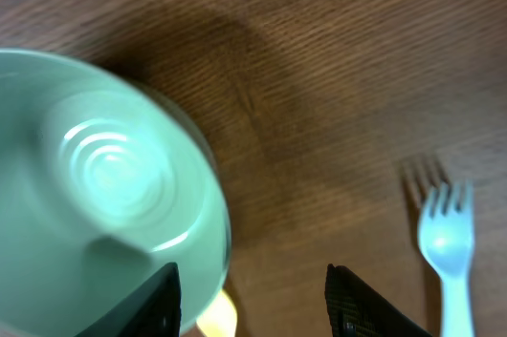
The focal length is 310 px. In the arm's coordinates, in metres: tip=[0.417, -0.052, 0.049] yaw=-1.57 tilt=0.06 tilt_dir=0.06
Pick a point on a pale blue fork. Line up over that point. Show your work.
Pale blue fork: at (446, 238)
Where the gripper would land: (262, 190)
Error right in the image ≈ 0.093 m
Error up in the image ≈ -0.024 m
Image right, in the arm's axes = (cos(yaw), sin(yaw)) = (cos(-1.57), sin(-1.57)) = (0.001, -1.000)
Image up, in the arm's axes = (-sin(yaw), cos(yaw)) = (1.000, 0.001)
Move = error right * image right + error up * image up = 0.093 * (0.001, -1.000) + (-0.024) * (1.000, 0.001) = (-0.024, -0.093) m
Goal = tip + move = (0.417, -0.052) + (-0.024, -0.093) = (0.393, -0.145) m
Distance to move = sqrt((-0.024)^2 + (-0.093)^2) = 0.096 m
Lined up before moving (within 0.02 m)? 0.096 >= 0.02, so no
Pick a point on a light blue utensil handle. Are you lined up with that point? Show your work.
Light blue utensil handle: at (458, 300)
Where the gripper would land: (262, 190)
Error right in the image ≈ 0.109 m
Error up in the image ≈ -0.065 m
Image right, in the arm's axes = (cos(yaw), sin(yaw)) = (cos(-1.57), sin(-1.57)) = (0.001, -1.000)
Image up, in the arm's axes = (-sin(yaw), cos(yaw)) = (1.000, 0.001)
Move = error right * image right + error up * image up = 0.109 * (0.001, -1.000) + (-0.065) * (1.000, 0.001) = (-0.065, -0.109) m
Goal = tip + move = (0.417, -0.052) + (-0.065, -0.109) = (0.352, -0.161) m
Distance to move = sqrt((-0.065)^2 + (-0.109)^2) = 0.127 m
Lined up (within 0.02 m)? 0.127 >= 0.02, so no
